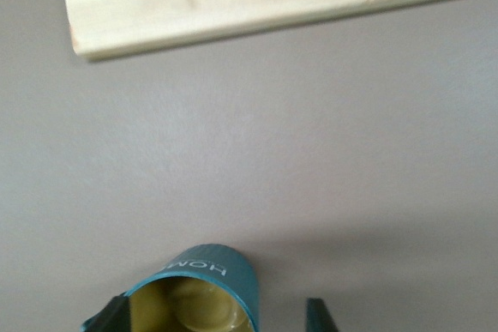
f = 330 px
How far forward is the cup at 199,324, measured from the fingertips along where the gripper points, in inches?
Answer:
About 3.6 in.
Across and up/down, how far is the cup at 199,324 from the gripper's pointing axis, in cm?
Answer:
2.4 cm left; 6.0 cm down.
